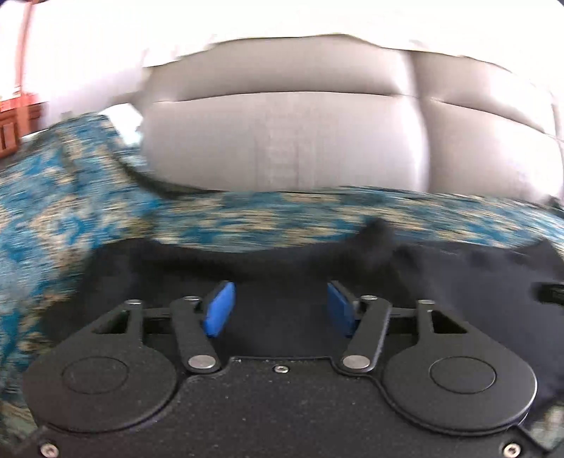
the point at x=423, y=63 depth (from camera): 52 centimetres.
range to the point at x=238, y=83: 53 centimetres.
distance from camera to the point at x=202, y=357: 6 centimetres.
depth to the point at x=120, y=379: 5 centimetres.
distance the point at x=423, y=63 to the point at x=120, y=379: 77 centimetres.
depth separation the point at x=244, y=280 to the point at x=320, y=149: 26 centimetres.
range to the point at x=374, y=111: 51 centimetres.
